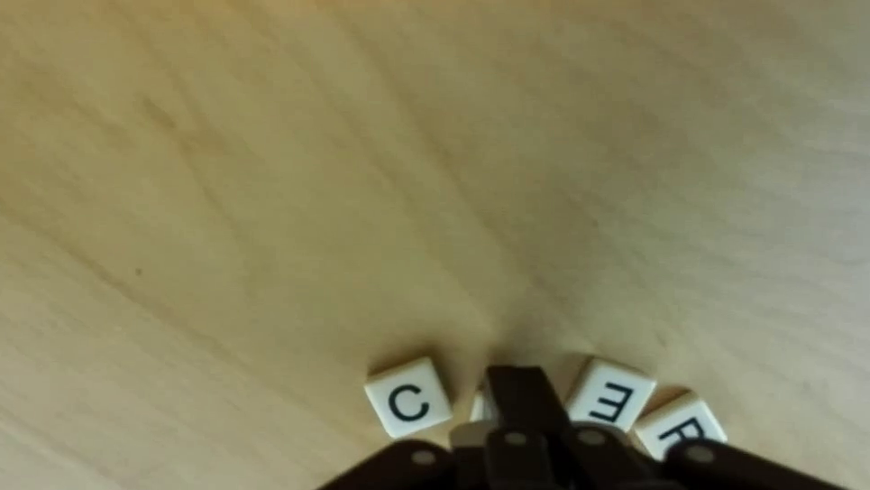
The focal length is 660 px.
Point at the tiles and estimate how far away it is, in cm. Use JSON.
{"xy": [409, 398], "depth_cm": 17.2}
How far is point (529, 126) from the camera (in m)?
0.143
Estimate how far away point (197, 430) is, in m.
0.179
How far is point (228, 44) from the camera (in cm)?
13.5
